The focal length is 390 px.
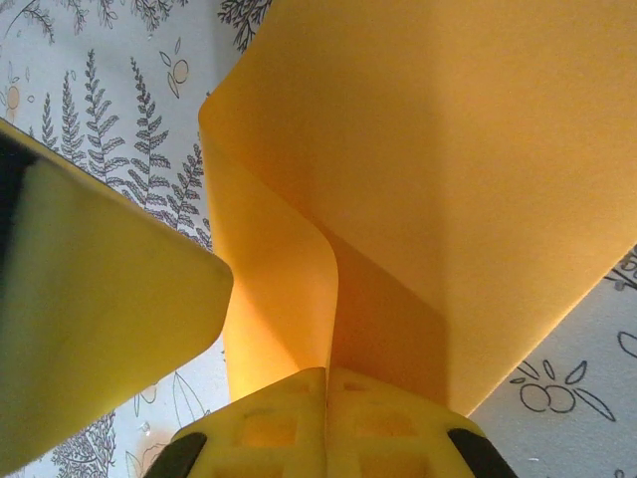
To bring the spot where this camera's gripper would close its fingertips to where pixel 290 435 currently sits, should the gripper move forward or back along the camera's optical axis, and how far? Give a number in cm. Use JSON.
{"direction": "back", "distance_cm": 2.4}

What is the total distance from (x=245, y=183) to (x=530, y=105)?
70 millimetres

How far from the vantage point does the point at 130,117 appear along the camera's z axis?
137 millimetres

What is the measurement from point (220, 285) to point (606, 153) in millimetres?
70

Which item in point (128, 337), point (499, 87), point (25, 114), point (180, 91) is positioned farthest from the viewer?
point (25, 114)

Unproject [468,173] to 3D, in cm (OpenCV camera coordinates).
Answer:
(2.9, -1.3, 7.6)

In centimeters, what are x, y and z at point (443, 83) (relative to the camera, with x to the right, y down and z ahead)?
(2.5, -3.1, 7.8)

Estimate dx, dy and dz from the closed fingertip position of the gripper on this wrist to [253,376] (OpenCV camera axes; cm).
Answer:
(-2.0, 0.3, 1.4)

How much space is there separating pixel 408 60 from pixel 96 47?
130 millimetres

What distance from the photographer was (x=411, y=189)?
82mm

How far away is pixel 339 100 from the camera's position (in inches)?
3.59

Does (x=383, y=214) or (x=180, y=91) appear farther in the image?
(x=180, y=91)

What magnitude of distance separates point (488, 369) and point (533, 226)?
0.095ft

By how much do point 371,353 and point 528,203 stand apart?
0.045 m

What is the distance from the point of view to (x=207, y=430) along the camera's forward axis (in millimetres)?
64

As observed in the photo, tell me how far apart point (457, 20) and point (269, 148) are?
52 millimetres

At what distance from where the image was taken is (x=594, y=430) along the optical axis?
0.067 metres

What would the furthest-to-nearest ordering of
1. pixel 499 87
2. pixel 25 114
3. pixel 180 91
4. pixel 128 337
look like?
pixel 25 114 > pixel 180 91 > pixel 499 87 > pixel 128 337

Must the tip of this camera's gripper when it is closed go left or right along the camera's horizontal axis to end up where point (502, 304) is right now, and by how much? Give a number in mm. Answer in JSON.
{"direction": "right", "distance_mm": 33}

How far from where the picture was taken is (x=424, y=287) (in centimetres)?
8.1

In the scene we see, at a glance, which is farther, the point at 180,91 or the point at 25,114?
the point at 25,114

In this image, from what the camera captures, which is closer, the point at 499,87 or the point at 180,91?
the point at 499,87

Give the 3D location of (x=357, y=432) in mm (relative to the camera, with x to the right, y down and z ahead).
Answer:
(7, 36, 72)

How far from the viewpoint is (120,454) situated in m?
0.146

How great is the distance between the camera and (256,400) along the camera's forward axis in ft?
0.241

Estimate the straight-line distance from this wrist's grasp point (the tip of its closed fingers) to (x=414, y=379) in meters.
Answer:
0.022

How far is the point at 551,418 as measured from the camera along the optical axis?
7.1cm
